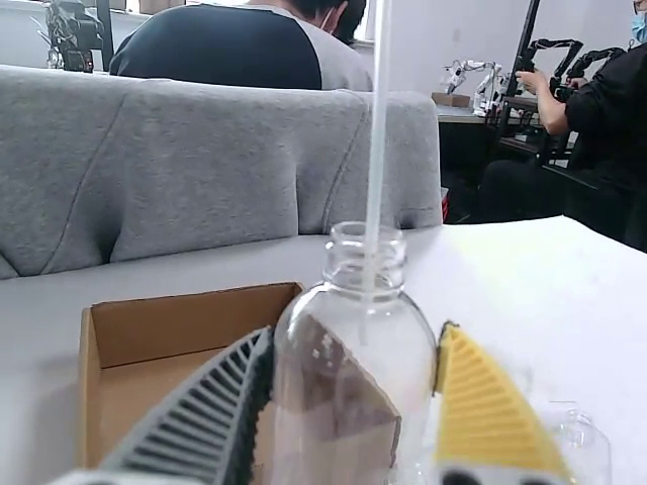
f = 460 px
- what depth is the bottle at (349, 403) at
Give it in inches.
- 4.3 inches.
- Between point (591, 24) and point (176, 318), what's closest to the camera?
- Point (176, 318).
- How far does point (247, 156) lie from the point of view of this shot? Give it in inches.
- 19.8 inches.
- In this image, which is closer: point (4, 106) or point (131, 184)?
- Point (4, 106).
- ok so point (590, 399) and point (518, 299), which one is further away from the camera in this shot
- Point (518, 299).
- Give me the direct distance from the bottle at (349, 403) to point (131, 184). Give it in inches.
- 15.4 inches.
